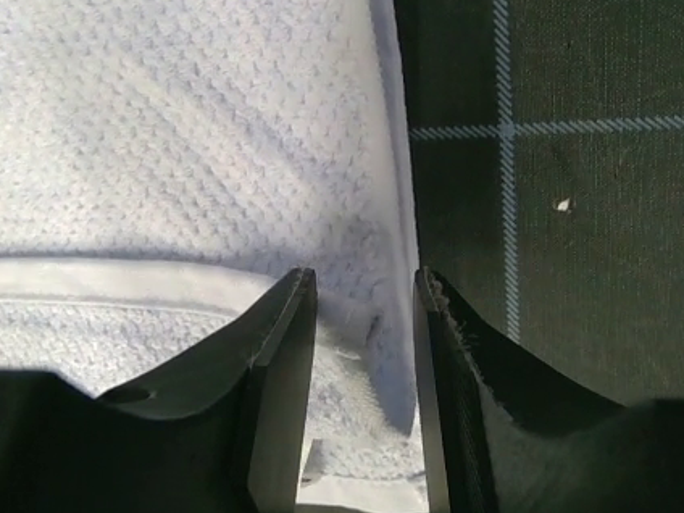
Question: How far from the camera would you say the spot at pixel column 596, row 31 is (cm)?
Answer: 13.1cm

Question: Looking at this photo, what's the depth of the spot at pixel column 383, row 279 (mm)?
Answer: 165mm

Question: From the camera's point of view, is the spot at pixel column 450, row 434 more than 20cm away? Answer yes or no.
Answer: no

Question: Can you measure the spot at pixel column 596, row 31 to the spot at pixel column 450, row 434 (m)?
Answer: 0.093m

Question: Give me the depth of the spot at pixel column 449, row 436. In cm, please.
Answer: 9.0cm

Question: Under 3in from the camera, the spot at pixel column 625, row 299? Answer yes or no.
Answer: no

